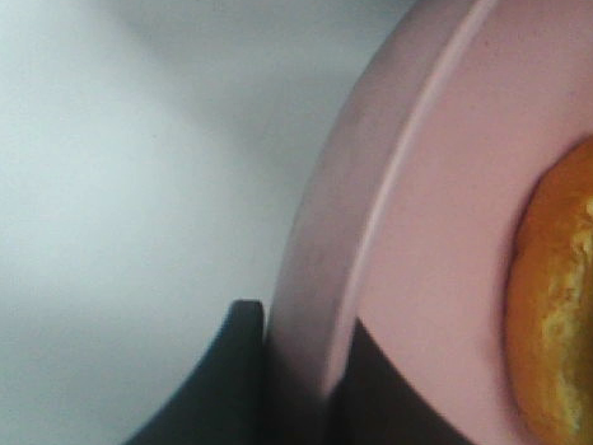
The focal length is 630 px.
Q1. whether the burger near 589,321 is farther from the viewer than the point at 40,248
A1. No.

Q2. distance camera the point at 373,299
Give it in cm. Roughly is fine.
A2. 13

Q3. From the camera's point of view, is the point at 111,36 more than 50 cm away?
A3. No.

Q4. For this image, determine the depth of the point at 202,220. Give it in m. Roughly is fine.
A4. 0.26

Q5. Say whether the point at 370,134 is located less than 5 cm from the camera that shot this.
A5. No.

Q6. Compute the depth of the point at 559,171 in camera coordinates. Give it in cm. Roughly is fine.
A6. 15

